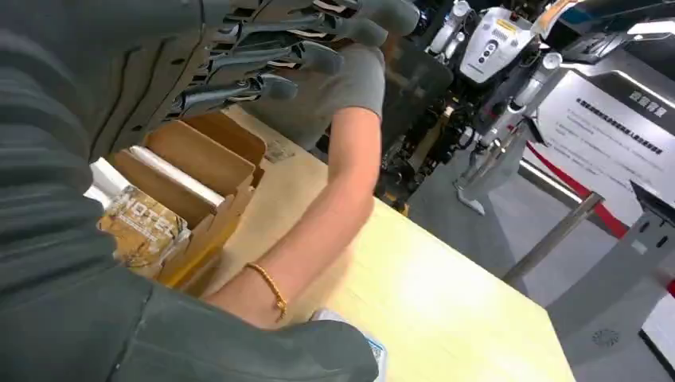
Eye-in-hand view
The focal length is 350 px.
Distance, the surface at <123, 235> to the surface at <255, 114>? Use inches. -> around 19.2 inches
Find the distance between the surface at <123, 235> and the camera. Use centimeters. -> around 23.2 centimeters
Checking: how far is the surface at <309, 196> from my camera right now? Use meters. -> around 0.548 meters
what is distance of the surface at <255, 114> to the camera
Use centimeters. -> around 68.2 centimeters
